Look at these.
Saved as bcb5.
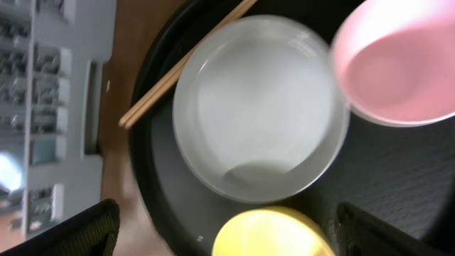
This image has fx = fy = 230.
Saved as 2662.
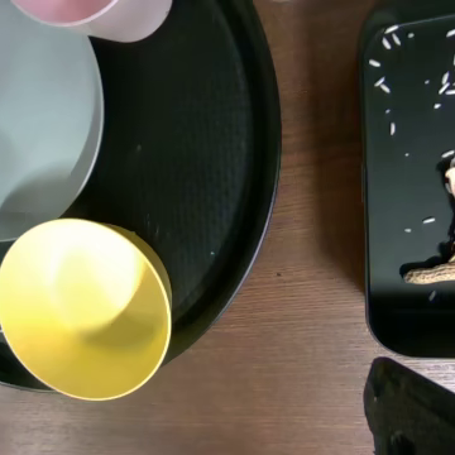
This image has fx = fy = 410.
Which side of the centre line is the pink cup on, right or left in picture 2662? left
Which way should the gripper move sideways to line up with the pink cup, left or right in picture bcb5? right
